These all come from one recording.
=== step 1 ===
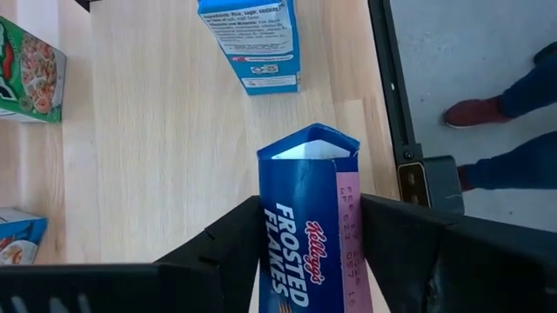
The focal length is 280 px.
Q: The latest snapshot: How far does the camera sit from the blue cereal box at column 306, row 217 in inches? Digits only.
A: 3.6
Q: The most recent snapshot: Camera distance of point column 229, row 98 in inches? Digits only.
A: 9.3
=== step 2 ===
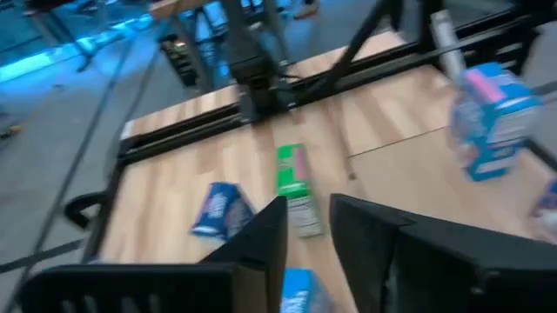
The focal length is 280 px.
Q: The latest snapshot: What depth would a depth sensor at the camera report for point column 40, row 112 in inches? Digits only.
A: 121.3
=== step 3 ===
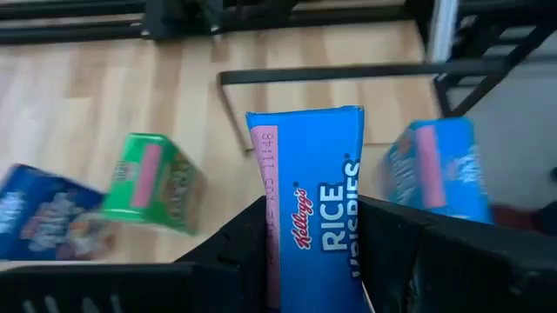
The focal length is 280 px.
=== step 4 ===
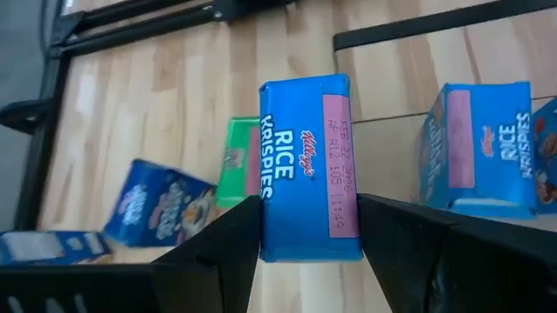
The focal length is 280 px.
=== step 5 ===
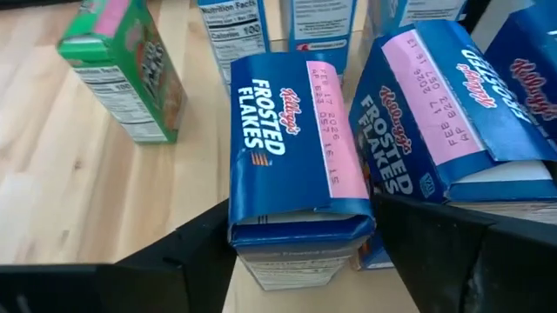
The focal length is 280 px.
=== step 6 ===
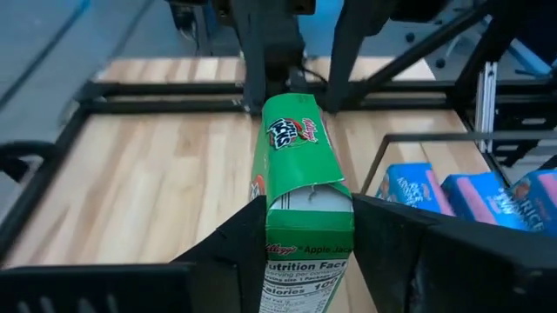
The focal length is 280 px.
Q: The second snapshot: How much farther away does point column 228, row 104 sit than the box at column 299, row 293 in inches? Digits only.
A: 17.4
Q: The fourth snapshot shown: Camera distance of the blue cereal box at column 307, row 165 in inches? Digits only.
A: 4.1
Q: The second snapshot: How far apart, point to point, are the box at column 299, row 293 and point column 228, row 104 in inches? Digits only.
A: 20.9
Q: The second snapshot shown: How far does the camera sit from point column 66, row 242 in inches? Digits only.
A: 65.5
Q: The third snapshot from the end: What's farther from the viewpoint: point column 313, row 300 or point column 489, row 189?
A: point column 313, row 300
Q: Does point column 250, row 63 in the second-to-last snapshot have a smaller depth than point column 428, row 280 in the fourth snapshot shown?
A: No
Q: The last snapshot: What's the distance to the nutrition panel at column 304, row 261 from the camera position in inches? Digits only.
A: 3.9
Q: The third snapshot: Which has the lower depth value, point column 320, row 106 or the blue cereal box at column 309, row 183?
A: blue cereal box at column 309, row 183
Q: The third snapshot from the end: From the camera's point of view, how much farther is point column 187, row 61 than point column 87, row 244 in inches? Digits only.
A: 3.4
